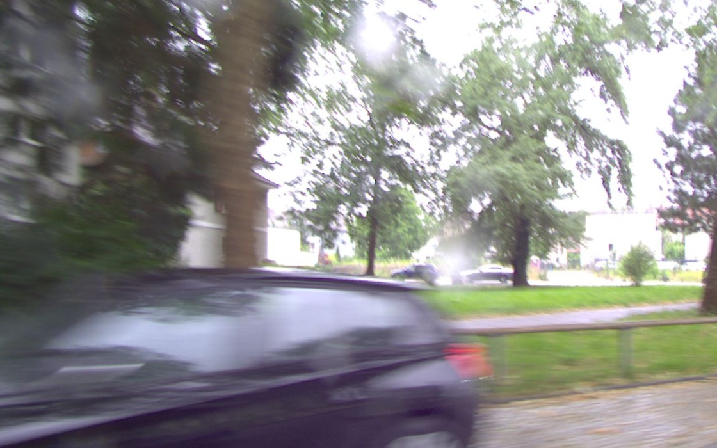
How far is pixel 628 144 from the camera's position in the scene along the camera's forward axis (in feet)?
122

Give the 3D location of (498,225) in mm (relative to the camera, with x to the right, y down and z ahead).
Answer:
(7621, 67, 33919)

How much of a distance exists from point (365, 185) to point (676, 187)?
773 inches

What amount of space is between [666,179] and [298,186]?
23.2 metres

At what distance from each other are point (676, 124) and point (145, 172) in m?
22.9

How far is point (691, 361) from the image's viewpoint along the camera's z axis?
24.6ft

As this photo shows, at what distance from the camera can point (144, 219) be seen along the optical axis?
1228 centimetres

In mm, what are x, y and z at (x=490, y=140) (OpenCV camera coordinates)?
(7828, -4755, 37066)

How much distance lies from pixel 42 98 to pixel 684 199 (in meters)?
23.2

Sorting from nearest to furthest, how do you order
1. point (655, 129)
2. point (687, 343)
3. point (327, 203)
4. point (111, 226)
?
point (687, 343) < point (111, 226) < point (655, 129) < point (327, 203)

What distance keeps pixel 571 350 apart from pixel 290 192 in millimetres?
34734

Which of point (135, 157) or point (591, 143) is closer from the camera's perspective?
point (135, 157)

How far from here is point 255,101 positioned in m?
6.73

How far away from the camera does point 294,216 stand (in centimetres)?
4193

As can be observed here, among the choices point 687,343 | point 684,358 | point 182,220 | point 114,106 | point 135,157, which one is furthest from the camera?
point 182,220

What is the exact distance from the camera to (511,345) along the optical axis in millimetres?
8881

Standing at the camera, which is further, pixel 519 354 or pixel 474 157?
pixel 474 157

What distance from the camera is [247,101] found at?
6.46 metres

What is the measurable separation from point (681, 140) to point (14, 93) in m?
22.6

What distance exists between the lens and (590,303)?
54.0 feet

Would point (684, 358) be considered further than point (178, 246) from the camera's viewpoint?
No

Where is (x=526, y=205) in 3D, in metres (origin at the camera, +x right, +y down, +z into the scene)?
(8.77, -0.93, 32.36)

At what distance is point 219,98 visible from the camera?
20.9 feet
